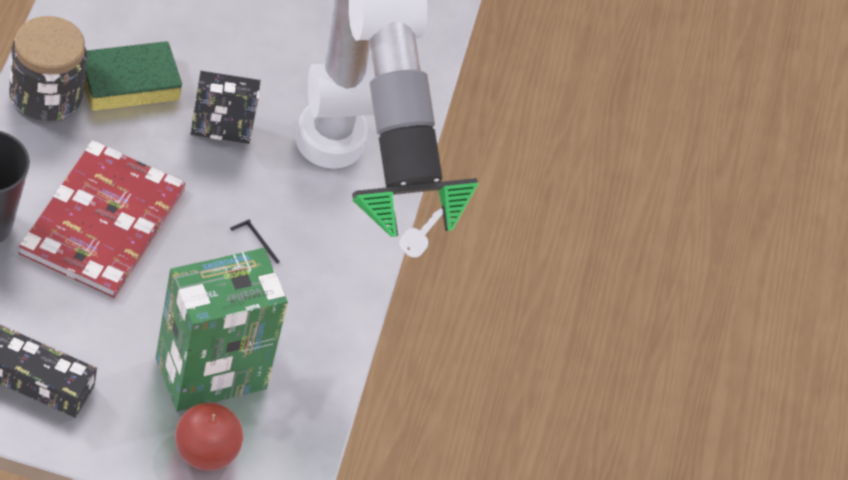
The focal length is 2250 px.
What's the camera depth reading for the spot at [26, 375]? (in meters)
Answer:
2.31 metres.
So how far is the sponge located at [131, 76] from the hex key located at [258, 236]? (in meters)
Answer:
0.25 metres.
Along the viewing direction, how far away is the book located at [102, 219]? (in meters)
Answer:
2.47 metres.
What's the depth to the hex key located at [258, 236]? (in meters)
Answer:
2.51 metres.
Camera-to-sponge located at [131, 76] range? (in meters)
Answer:
2.58 metres.
Camera-to-spot at [280, 223] range? (in meters)
Answer:
2.53 metres.
I'd like to know the distance between the book located at [102, 219] and the spot at [26, 375]. (in meters)
Answer:
0.24 metres.
What is the Euclidean distance between the spot at [238, 454] and the spot at [533, 63]? (in meters)
Answer:
1.67 metres.
